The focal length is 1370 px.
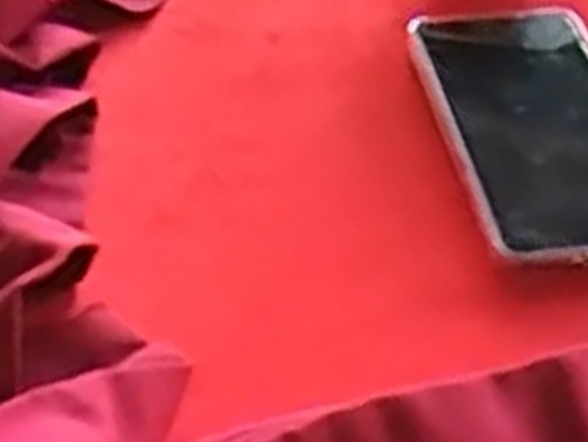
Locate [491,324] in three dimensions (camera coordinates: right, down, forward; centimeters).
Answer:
(6.8, 3.5, 46.5)

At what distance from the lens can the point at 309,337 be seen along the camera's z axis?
462mm

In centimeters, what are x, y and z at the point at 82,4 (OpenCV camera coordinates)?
(-9.2, -9.4, 60.9)

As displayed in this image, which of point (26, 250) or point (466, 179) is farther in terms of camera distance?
point (466, 179)

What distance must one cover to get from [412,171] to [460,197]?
2.5 centimetres

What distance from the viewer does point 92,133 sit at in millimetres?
537

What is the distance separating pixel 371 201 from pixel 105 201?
0.097m

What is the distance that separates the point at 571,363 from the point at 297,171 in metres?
0.173

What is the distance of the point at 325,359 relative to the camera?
0.456m

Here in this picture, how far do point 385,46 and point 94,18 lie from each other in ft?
0.419

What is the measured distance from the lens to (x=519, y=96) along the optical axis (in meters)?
0.547

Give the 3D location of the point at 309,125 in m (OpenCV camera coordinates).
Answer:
(0.006, -0.038, 0.549)

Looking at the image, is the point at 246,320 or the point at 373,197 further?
the point at 373,197

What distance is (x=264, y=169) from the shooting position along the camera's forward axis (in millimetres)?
527

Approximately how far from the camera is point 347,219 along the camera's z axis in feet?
1.655

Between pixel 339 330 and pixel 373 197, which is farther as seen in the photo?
pixel 373 197

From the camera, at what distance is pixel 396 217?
502 millimetres

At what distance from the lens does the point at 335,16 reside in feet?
2.034

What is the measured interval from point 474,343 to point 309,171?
4.11 inches

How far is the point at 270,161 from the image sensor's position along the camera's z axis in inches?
20.90

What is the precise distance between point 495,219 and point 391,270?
4.2cm
